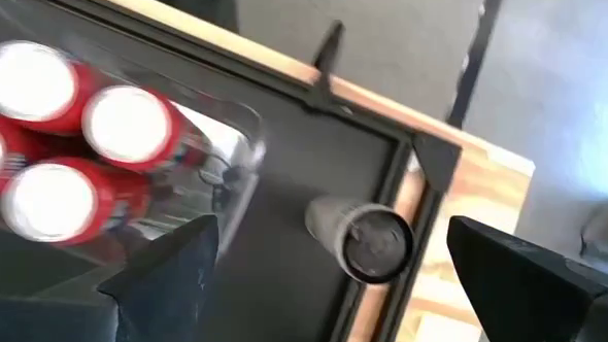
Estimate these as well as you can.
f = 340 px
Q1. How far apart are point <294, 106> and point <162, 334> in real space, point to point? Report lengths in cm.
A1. 33.2 centimeters

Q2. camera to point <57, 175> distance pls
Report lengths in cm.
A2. 22.9 centimeters

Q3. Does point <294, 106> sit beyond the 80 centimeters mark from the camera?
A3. No

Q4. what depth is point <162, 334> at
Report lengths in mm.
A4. 75 millimeters

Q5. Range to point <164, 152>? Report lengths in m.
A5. 0.252 meters

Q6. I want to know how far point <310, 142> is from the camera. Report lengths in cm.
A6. 38.9 centimeters

